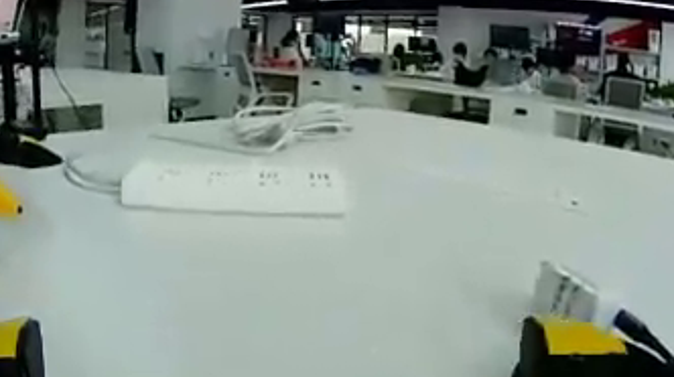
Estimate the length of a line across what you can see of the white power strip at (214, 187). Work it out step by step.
Physical span ≈ 20.0 cm
Opposite edges: (123, 185), (346, 192)
Apparent span = sqrt((346 - 123)^2 + (192 - 185)^2) = 223 px
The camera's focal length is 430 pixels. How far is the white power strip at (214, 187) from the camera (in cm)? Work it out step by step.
Distance = focal length * physical span / apparent span = 430 * 20.0 / 223 = 38.6 cm
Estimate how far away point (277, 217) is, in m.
0.36
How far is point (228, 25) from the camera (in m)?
4.58
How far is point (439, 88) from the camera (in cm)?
265.8
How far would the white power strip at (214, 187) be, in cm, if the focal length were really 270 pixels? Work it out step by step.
Distance = focal length * physical span / apparent span = 270 * 20.0 / 223 = 24.2 cm
